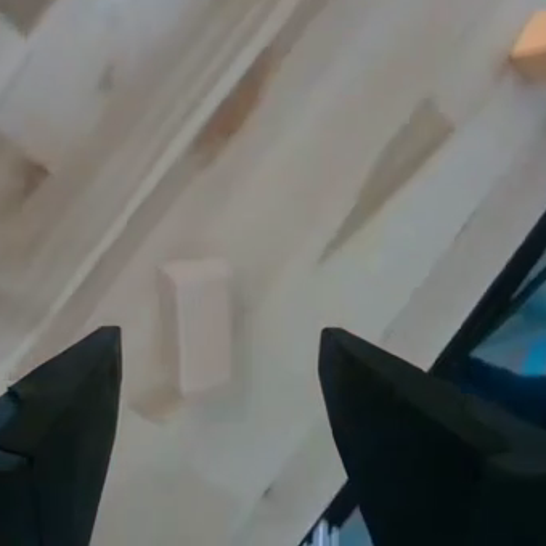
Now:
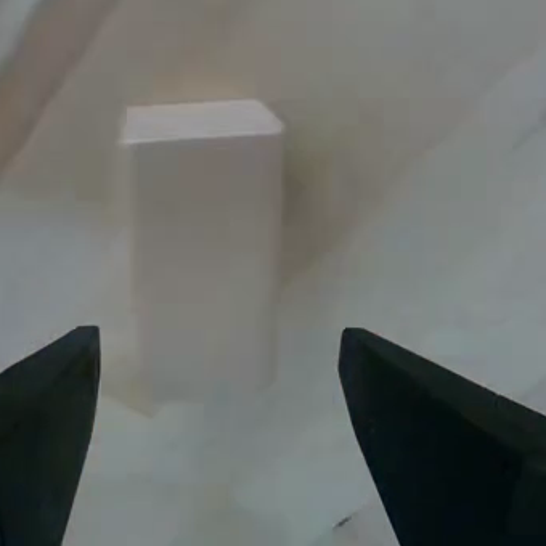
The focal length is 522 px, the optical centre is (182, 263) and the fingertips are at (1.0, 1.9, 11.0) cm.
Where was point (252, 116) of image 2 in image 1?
[222, 266]
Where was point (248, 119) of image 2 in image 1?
[221, 267]
